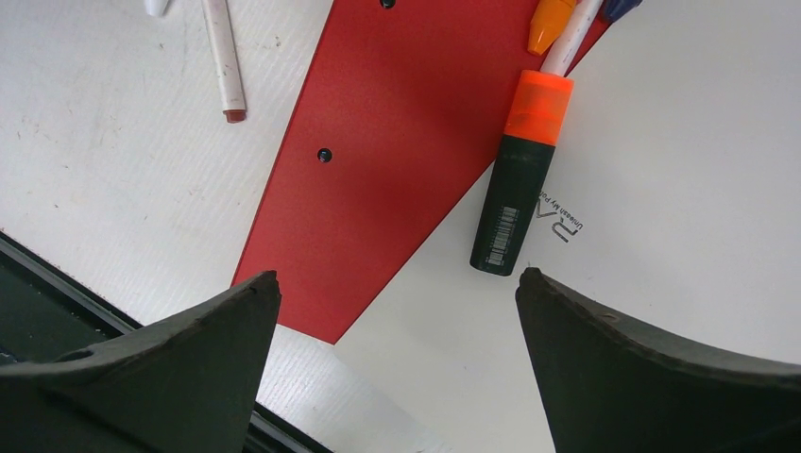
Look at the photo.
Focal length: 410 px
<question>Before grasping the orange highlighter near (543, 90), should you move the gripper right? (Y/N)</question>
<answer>Y</answer>
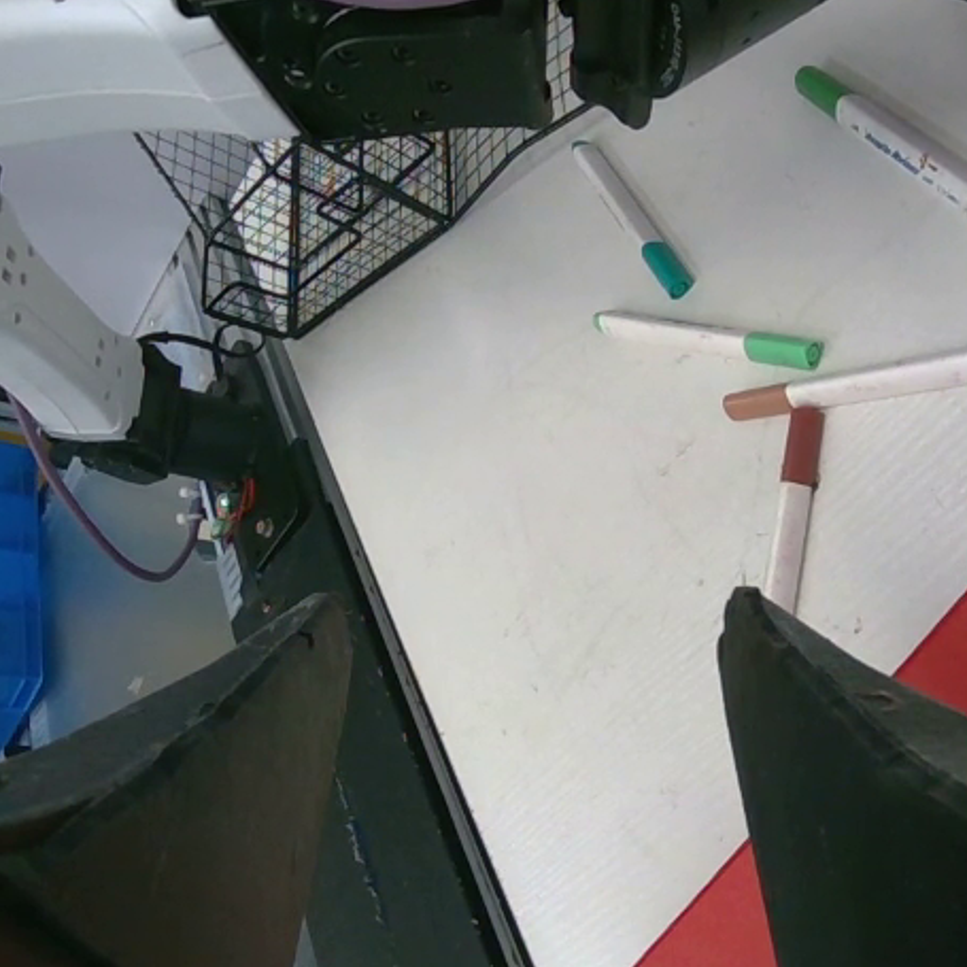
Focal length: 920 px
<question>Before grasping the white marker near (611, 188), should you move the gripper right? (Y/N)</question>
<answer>Y</answer>
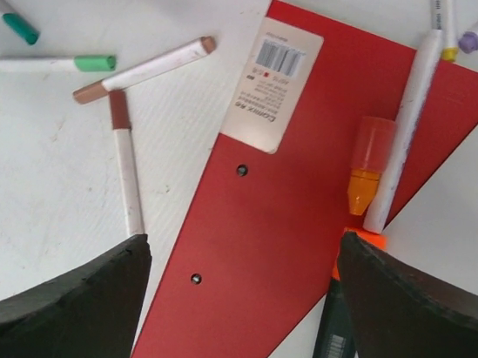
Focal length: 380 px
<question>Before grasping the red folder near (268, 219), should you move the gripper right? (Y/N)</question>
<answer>Y</answer>
